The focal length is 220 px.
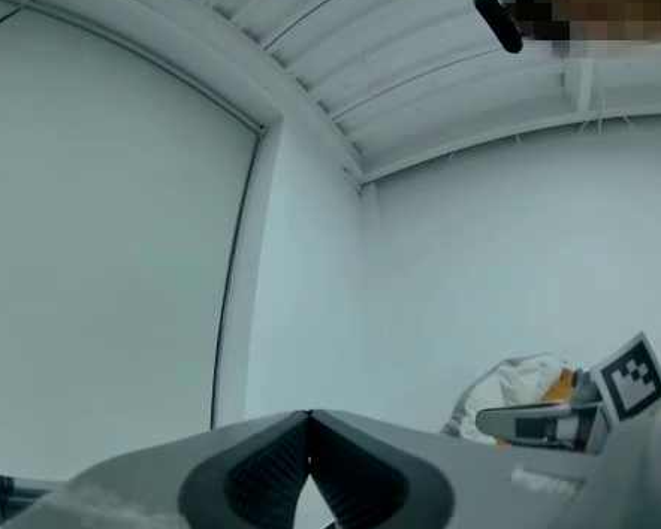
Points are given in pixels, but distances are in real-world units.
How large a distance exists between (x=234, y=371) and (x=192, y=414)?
9.93 inches

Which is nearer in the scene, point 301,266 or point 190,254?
point 190,254

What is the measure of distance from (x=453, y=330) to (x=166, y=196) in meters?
1.755

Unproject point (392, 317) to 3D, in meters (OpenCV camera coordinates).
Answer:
(0.457, 0.380, 1.604)

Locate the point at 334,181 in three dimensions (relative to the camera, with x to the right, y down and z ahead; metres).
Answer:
(0.036, -0.647, 1.734)

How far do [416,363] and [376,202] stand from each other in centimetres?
137.4

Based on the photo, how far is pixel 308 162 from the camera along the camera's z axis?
4.858 ft

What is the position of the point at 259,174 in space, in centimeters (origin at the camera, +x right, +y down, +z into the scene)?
(-39.3, -52.6, 121.8)

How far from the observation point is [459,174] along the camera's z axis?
1.722 meters

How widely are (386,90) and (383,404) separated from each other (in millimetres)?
2232

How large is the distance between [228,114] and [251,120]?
17.5 cm

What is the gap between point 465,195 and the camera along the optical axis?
5.389 ft

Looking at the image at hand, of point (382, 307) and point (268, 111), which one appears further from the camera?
point (382, 307)

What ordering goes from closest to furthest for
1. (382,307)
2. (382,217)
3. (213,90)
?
(213,90) < (382,307) < (382,217)

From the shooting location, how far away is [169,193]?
2.690 feet

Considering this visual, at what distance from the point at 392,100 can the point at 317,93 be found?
556 millimetres

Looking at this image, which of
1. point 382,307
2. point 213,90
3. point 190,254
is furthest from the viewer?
point 382,307

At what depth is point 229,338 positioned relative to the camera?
853mm

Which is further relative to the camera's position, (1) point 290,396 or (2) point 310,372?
(2) point 310,372

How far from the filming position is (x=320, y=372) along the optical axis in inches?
42.52

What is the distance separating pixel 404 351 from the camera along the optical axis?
4.809ft

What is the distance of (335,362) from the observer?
1211 millimetres

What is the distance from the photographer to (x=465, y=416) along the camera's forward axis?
783 millimetres
